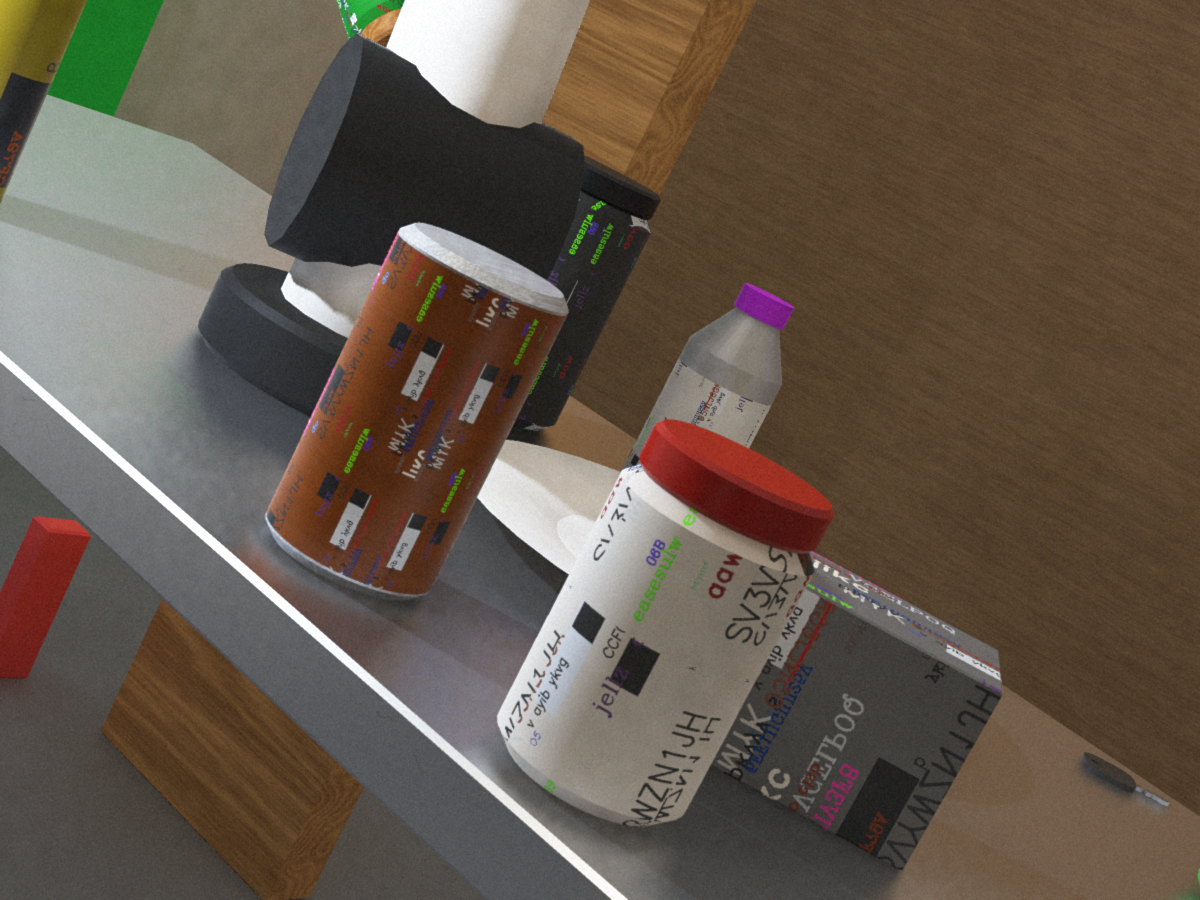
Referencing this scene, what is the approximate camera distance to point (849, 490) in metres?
4.238

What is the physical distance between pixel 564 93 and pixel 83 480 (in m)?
1.612

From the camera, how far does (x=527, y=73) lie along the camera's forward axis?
0.858m

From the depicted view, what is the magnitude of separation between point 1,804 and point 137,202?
53.97 inches

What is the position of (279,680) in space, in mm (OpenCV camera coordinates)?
(-104, 75, 598)

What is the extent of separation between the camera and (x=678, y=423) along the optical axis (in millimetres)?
571

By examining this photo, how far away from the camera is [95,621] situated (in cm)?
289.9

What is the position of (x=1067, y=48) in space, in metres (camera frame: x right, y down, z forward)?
(1.028, -0.883, 4.051)

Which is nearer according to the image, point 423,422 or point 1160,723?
point 423,422

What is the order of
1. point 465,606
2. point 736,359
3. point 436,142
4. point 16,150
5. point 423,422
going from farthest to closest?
point 736,359
point 16,150
point 436,142
point 465,606
point 423,422

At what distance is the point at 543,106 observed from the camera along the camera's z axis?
0.877m

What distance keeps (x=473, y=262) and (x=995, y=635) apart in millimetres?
3573

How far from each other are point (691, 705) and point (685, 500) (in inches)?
2.43

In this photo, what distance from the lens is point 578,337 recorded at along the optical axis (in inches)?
40.04

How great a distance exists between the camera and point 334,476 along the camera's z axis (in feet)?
2.084

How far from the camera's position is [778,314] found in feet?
3.219

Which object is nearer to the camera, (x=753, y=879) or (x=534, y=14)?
(x=753, y=879)

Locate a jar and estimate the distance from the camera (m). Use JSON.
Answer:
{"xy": [663, 625], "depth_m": 0.539}
